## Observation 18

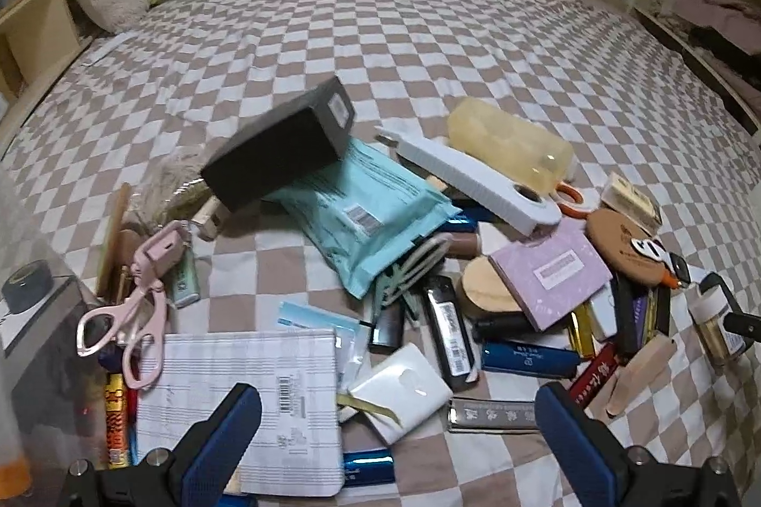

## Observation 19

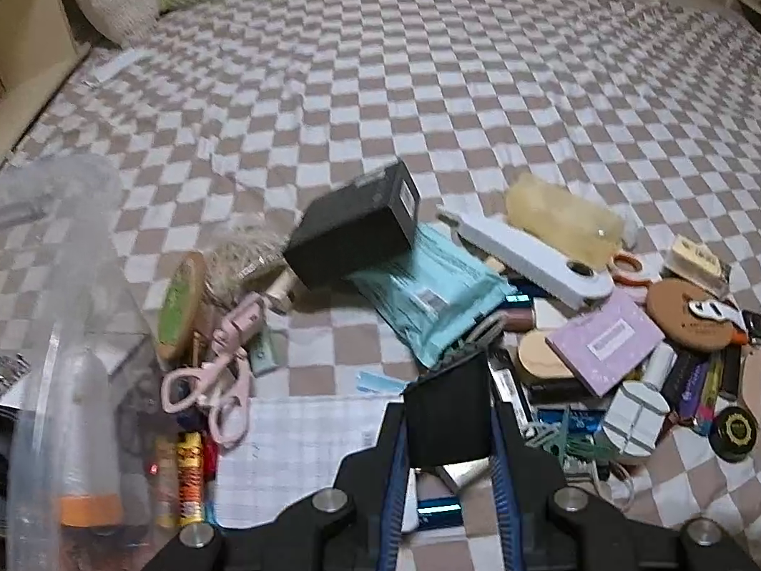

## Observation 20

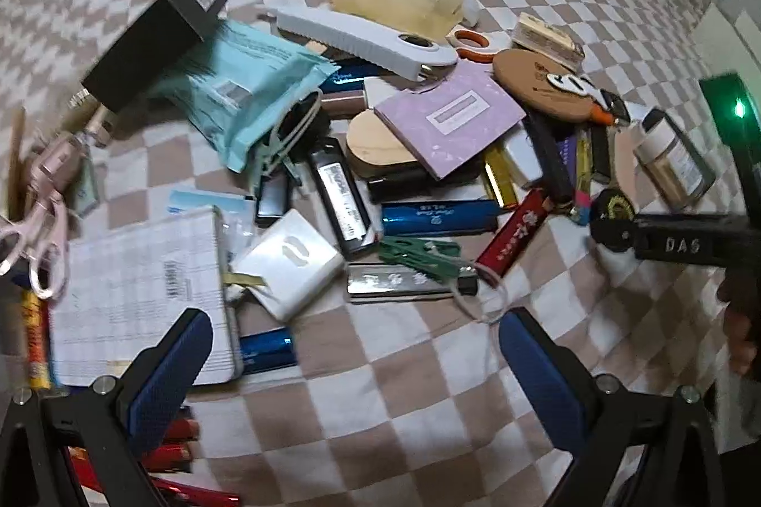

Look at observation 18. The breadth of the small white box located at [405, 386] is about 50 millimetres.
